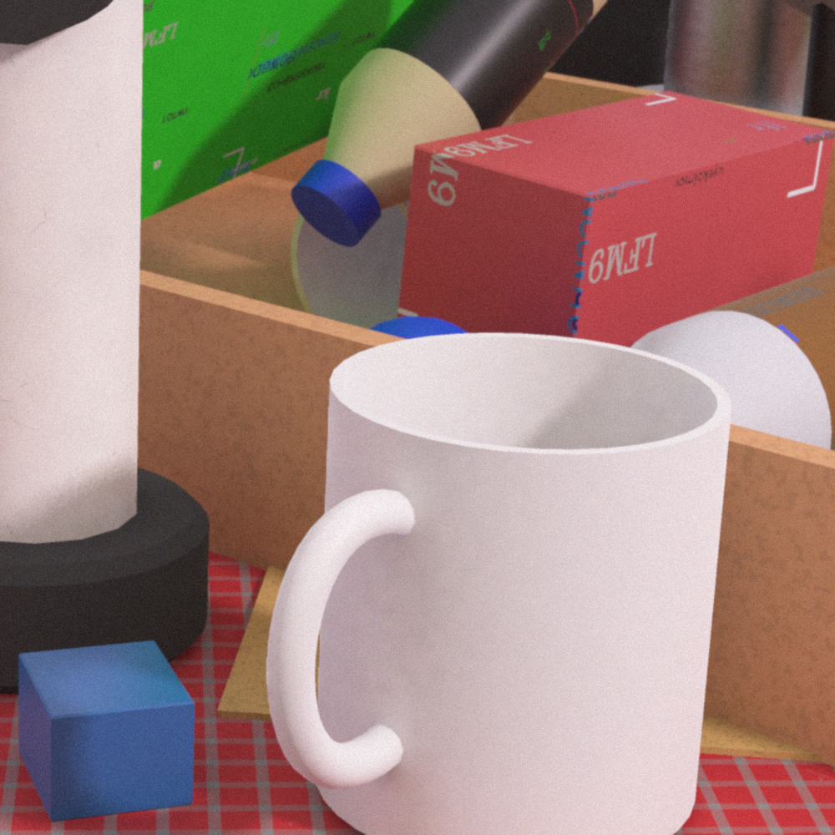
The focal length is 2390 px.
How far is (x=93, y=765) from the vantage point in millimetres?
537

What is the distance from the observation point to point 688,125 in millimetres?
850

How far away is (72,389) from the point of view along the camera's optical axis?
23.48 inches

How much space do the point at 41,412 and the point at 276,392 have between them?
0.308 ft

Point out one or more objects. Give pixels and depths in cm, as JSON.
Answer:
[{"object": "box", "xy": [611, 218], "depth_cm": 75.6}, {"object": "block", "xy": [105, 730], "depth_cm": 53.6}]

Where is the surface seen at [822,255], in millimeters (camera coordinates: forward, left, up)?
(997, -169, 68)

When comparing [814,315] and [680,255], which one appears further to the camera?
[680,255]

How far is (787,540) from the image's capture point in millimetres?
579

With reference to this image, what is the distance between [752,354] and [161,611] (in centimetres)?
19.4

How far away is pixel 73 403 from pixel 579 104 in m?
0.502

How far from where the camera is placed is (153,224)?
42.15 inches

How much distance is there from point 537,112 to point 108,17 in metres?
0.513

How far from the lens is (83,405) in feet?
1.965

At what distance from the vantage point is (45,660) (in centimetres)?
55.9

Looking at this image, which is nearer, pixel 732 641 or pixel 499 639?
pixel 499 639

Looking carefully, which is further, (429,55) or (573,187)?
(429,55)

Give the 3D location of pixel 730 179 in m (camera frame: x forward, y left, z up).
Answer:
(0.811, -0.106, 0.080)

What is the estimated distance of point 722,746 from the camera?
58.8cm
